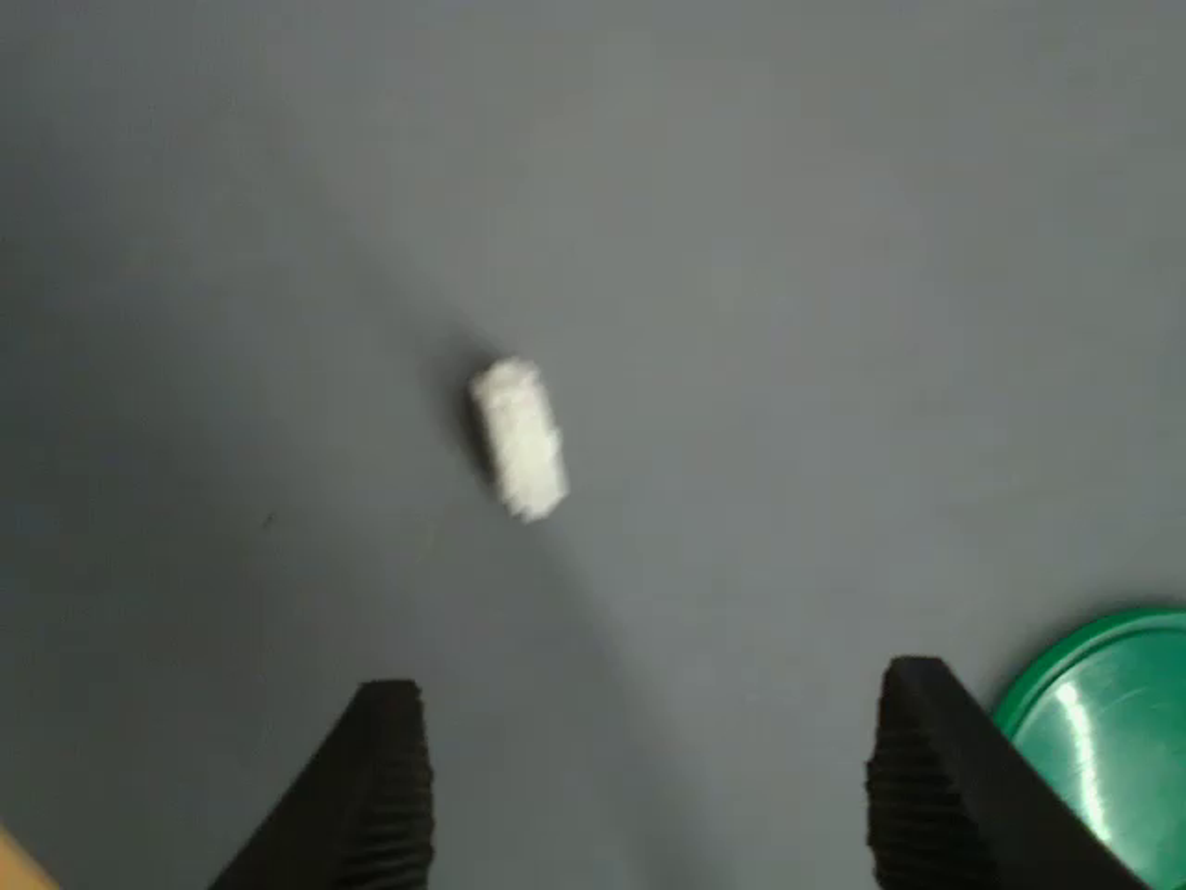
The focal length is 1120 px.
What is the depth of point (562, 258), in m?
0.228
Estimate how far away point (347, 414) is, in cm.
22.7
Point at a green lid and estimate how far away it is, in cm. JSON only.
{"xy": [1094, 712], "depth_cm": 27.1}
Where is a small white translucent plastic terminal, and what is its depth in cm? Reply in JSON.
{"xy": [508, 390], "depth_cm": 21.2}
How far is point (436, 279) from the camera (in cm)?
22.4
